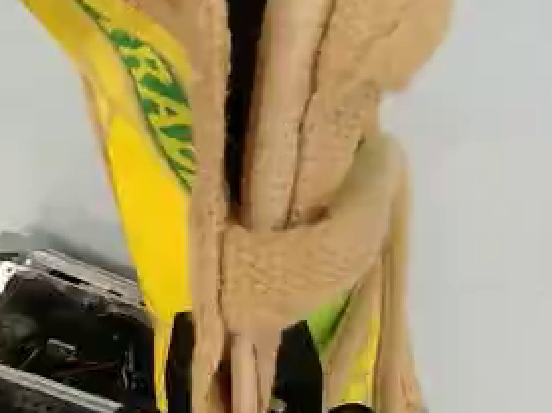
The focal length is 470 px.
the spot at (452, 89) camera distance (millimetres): 701
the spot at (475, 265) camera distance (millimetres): 797
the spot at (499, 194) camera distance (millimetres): 758
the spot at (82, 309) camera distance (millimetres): 663
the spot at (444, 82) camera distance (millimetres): 696
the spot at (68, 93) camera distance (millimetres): 668
